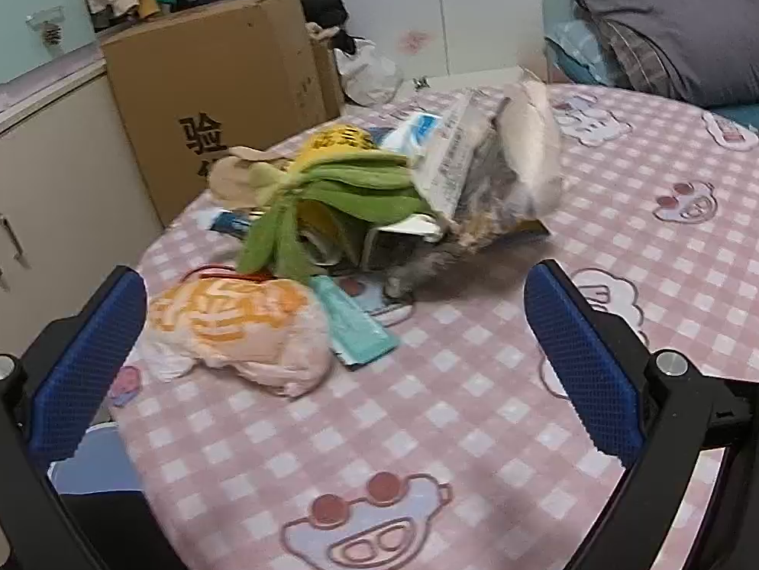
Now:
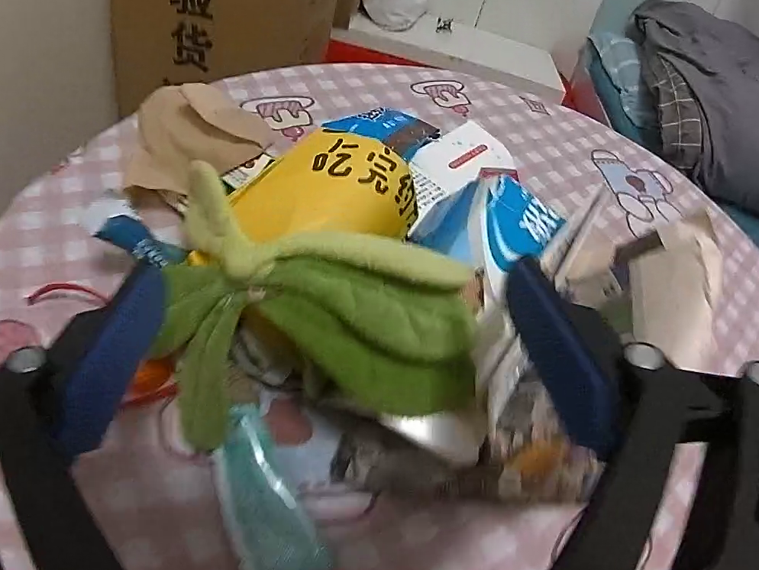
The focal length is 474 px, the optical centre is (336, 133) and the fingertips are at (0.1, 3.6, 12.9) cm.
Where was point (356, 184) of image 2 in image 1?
[338, 145]
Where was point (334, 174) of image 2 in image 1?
[325, 146]
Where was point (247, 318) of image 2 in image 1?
[301, 215]
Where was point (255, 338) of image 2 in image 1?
[312, 234]
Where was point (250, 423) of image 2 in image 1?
[325, 280]
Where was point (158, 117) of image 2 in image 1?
[222, 176]
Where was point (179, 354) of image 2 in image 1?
[271, 262]
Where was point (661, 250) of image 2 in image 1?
[510, 102]
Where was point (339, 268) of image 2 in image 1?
[332, 164]
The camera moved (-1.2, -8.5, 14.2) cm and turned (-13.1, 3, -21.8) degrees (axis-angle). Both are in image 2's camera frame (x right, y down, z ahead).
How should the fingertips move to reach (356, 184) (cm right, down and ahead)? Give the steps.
Match in image 1: (338, 145)
Lens distortion: small
With the camera's turn undone = (338, 145) rotated by (13.1, -3, 21.8) degrees = (330, 33)
Parallax in y = 33 - 184 = -151 px
Pixels from centre = 33 - 133 = -100 px
Depth = (focal length * move down - pixels from centre * move ahead) / parallax = (474 * (-8.5) - (-100) * 14.2) / (-151) = (-4029 - (-1420)) / (-151) = -2609 / (-151) = 17.3 cm
Right of the camera = (x - centre x) * depth / focal length = (356 - 336) * 17.3 / 474 = 0.7 cm
Down from the camera = (y - centre y) * depth / focal length = (184 - 133) * 17.3 / 474 = 1.9 cm
From the fingertips = (right, down, depth) - fingertips = (0.7, 1.9, 17.3) - (0.1, 3.6, 12.9) = (0.6, -1.7, 4.4) cm
Would the fingertips close on that exact spot? no
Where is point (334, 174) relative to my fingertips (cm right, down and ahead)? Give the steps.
Match in image 1: (325, 146)
Lens distortion: small
With the camera's turn undone = (325, 146) rotated by (13.1, -3, 21.8) degrees = (317, 29)
Parallax in y = 29 - 174 = -145 px
Pixels from centre = 29 - 133 = -104 px
Depth = (focal length * move down - pixels from centre * move ahead) / parallax = (474 * (-8.5) - (-104) * 14.2) / (-145) = (-4029 - (-1476.8)) / (-145) = -2552.2 / (-145) = 17.6 cm
Right of the camera = (x - centre x) * depth / focal length = (334 - 336) * 17.6 / 474 = -0.1 cm
Down from the camera = (y - centre y) * depth / focal length = (174 - 133) * 17.6 / 474 = 1.5 cm
From the fingertips = (right, down, depth) - fingertips = (-0.1, 1.5, 17.6) - (0.1, 3.6, 12.9) = (-0.2, -2.1, 4.7) cm
Would the fingertips close on that exact spot? no
